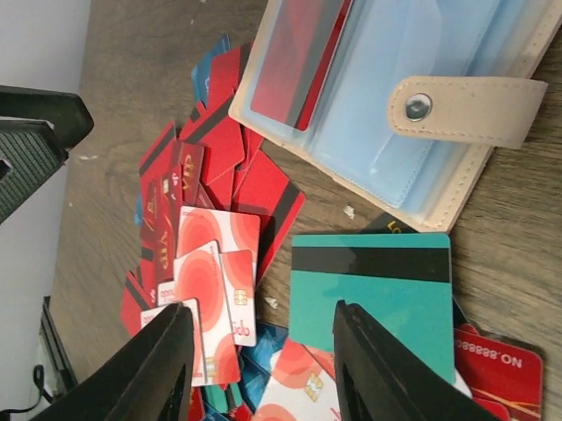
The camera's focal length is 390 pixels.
Q1. If the gripper closed right now aiming at the teal card @ column 395, row 275, on which side of the gripper, from the camera's view, would the teal card @ column 395, row 275 be left behind, left or right?
A1. Right.

Q2. If air were blown at the card holder @ column 449, row 29 from the outside inward toward the photo's middle, which way would the card holder @ column 449, row 29 be pushed, left or right?
A2. Left.

Q3. Trimming one side off the image so that the red credit card @ column 502, row 372 stays in, which side goes, the left or right?
A3. Left.

